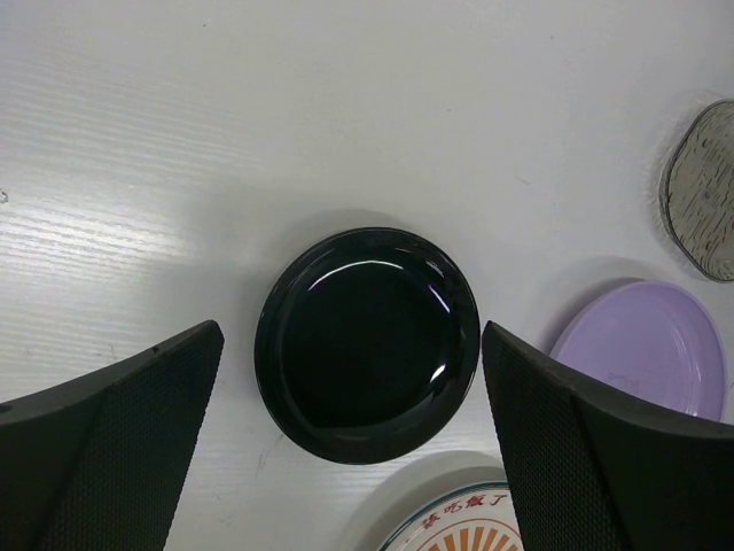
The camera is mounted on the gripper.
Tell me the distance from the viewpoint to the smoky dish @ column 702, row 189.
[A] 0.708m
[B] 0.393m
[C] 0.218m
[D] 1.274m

B

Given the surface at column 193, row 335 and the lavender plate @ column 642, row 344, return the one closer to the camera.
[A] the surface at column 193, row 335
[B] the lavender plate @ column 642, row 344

A

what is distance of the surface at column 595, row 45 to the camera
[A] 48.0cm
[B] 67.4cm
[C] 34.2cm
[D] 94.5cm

C

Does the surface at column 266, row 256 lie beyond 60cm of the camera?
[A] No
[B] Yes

A

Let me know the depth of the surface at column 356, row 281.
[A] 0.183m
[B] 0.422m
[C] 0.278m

C

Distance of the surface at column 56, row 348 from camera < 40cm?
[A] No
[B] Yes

B

